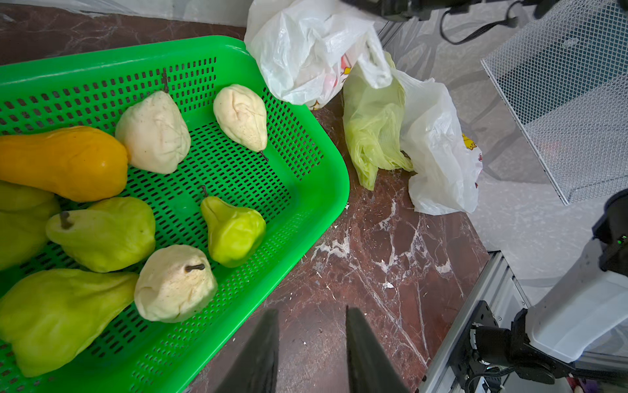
Q1. What lateral offset do the fingertips have to make up to be aligned with the green basket near column 333, row 177 in centimeters?
A1. right by 3.0

Q2. Tool tip moves 10 centimeters along its heading. Still short of the green basket near column 333, row 177 afterwards? True or false?
A2. True

